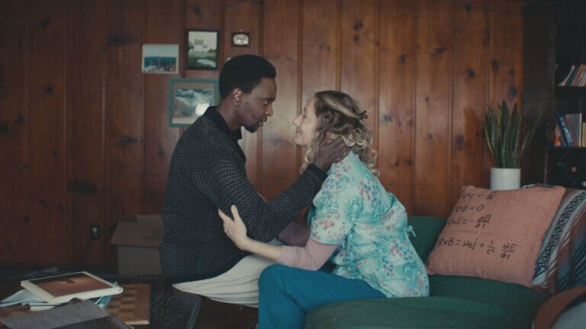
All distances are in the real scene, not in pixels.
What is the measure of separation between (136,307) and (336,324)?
0.66 m

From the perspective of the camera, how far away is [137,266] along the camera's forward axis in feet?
8.96

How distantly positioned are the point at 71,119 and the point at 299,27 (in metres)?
1.94

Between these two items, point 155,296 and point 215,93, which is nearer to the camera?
point 155,296

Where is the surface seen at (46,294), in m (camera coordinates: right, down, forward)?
(-0.77, 0.41, 1.27)

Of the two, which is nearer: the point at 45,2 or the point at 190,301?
the point at 190,301

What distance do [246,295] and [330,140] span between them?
2.28 ft

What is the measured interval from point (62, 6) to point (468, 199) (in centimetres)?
322

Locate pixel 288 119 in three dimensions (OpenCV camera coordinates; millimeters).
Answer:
(-33, -356, 3236)

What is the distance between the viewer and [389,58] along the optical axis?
3281mm

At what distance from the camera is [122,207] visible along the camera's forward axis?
320cm

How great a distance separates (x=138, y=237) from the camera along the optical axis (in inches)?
107

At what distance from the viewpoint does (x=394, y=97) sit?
3.29 m

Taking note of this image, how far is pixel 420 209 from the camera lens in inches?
132

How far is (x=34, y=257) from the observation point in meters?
3.21

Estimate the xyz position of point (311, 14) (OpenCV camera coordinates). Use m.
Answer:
(0.15, -1.19, 3.22)

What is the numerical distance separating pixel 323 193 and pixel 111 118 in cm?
239

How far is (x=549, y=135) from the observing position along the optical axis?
3.05 metres

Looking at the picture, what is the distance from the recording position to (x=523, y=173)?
333 centimetres

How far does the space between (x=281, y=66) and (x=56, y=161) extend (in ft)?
6.31

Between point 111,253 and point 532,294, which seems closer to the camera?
point 532,294
